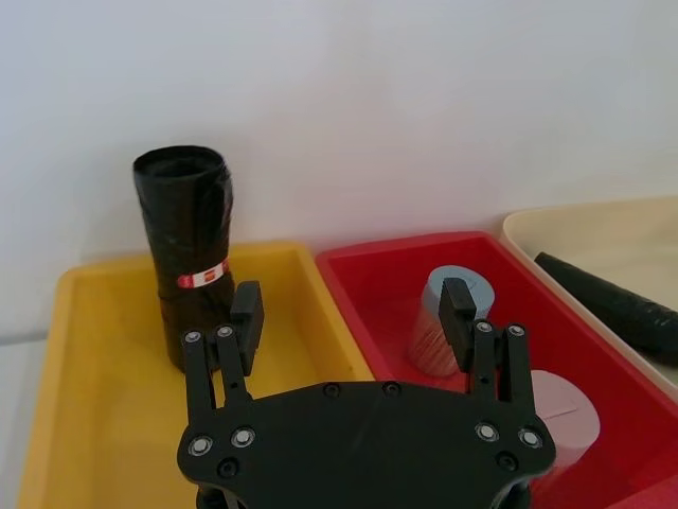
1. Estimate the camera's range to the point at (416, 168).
around 35.1cm
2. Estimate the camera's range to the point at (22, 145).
around 25.8cm
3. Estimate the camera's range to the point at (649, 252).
around 55.6cm
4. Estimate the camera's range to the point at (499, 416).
around 10.9cm
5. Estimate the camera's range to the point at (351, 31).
around 26.8cm
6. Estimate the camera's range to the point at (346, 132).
around 31.0cm
